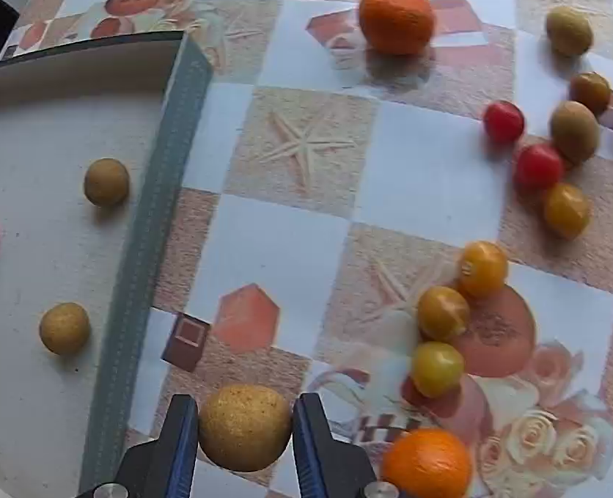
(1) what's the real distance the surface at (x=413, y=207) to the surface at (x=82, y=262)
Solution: Around 17.5 centimeters.
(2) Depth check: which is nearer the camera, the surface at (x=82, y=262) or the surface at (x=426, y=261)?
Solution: The surface at (x=426, y=261).
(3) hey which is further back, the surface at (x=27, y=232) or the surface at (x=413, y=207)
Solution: The surface at (x=27, y=232).
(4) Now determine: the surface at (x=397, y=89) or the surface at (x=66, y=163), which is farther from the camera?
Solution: The surface at (x=66, y=163).
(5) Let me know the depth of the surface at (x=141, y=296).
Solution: Around 20.3 centimeters.
